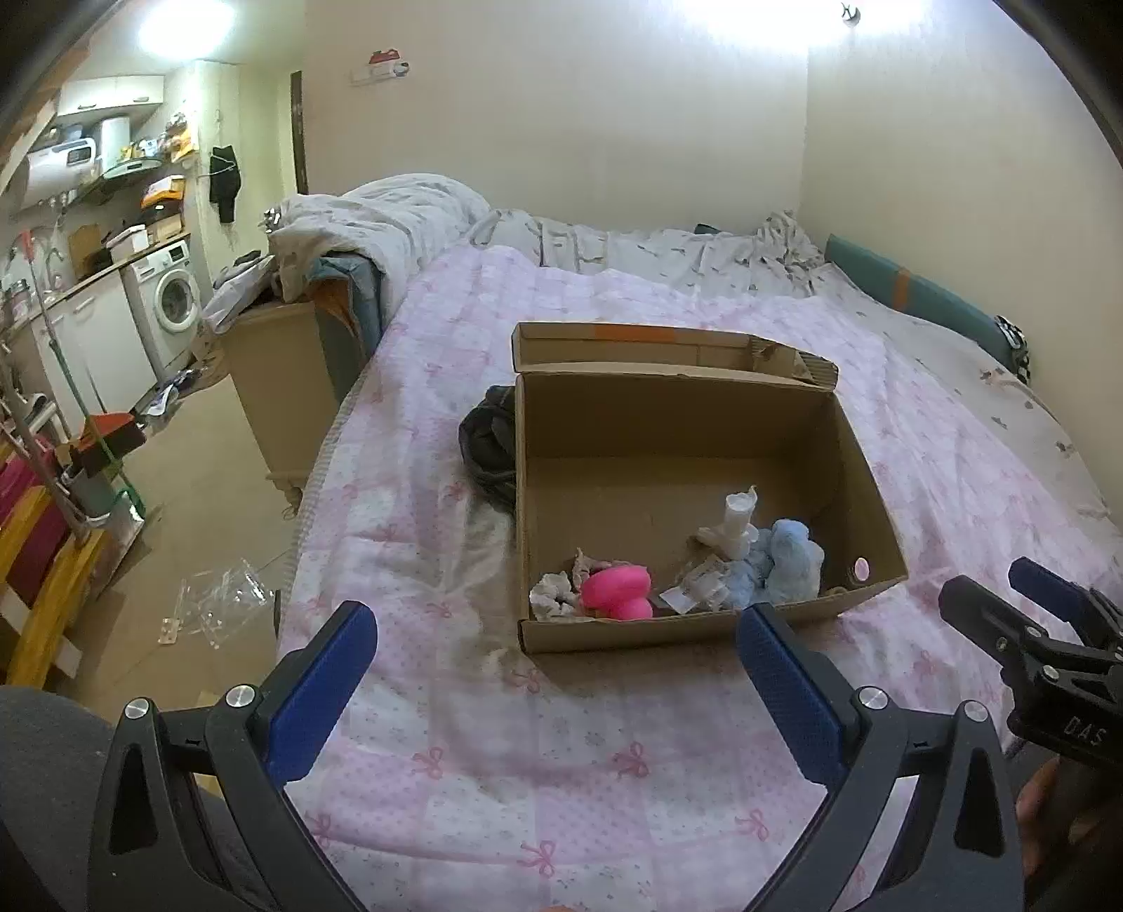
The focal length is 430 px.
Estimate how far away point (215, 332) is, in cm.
62.1
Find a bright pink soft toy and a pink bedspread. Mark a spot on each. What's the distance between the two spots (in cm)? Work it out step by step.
Bright pink soft toy: at (618, 590), depth ≈ 26.5 cm
Pink bedspread: at (485, 777), depth ≈ 21.6 cm
Offset across the image ≈ 13.9 cm
Depth offset = 26.5 - 21.6 = 4.9 cm
Distance = √(offset across the image² + depth offset²) = √(13.9² + 4.9²) = 14.7 cm
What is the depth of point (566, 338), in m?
0.477
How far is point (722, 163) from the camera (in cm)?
134.0
